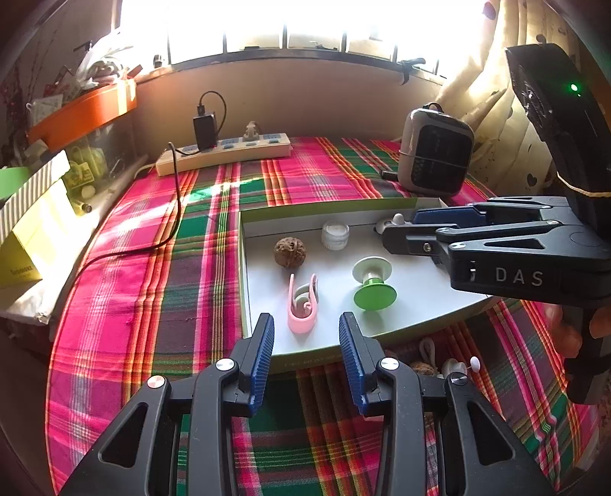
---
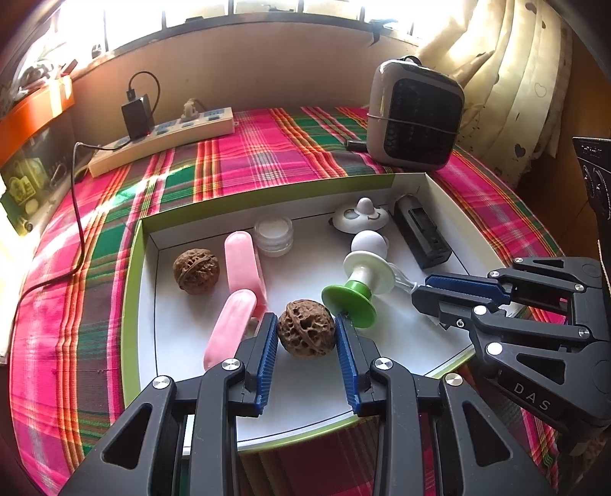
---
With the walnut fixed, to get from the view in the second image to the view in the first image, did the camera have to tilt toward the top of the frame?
No.
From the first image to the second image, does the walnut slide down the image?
Yes.
